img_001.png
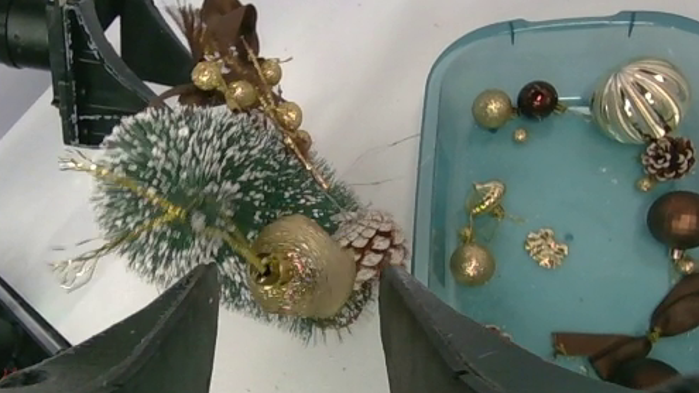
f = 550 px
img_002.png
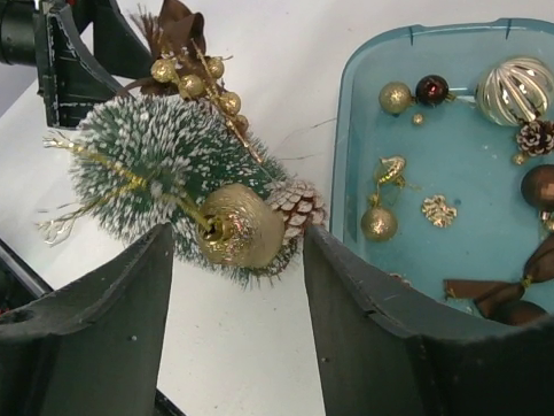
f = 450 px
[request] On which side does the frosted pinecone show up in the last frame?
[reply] right
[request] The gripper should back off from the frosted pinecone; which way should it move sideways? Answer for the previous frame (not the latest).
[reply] left
